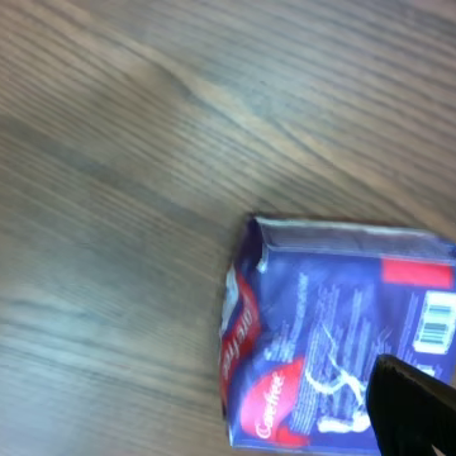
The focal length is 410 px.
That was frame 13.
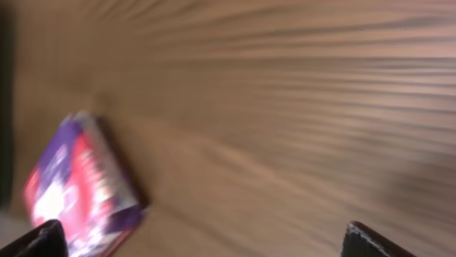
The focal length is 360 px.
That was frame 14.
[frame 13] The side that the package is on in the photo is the right.
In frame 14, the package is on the left.
